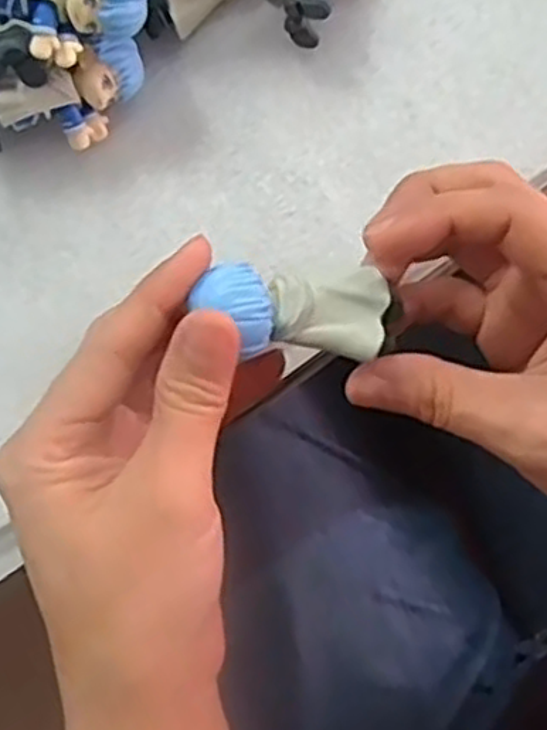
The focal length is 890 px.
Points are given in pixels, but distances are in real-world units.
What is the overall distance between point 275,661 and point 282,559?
0.147 ft

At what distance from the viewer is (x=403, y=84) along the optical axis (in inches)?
12.60

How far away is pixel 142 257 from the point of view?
0.32 m

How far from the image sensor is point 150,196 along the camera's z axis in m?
0.32

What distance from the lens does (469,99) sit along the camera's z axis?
316mm

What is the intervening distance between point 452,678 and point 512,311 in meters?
0.24

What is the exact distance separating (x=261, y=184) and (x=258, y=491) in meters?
0.18

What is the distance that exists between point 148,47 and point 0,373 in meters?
0.13

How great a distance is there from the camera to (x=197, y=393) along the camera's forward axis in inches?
9.43

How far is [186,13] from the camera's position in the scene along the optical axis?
12.36 inches

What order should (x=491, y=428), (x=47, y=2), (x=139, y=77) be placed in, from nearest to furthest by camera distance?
(x=491, y=428)
(x=47, y=2)
(x=139, y=77)

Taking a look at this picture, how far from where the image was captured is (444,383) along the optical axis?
0.848 feet

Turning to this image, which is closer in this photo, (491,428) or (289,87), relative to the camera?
(491,428)

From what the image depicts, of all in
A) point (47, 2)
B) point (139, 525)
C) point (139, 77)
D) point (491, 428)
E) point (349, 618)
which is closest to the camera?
point (139, 525)

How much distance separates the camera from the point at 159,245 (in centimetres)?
31.6

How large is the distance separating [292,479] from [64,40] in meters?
0.25

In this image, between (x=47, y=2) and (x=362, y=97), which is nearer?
(x=47, y=2)

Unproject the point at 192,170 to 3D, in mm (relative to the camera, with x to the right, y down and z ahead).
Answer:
(-30, -71, 320)

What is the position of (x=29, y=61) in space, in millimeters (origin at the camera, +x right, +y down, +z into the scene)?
(-82, -101, 289)

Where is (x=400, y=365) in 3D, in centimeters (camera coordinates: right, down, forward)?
(3.7, 0.0, 26.3)

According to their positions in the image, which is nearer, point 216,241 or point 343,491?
point 216,241

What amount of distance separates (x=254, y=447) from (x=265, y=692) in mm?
111

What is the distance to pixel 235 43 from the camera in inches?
12.86
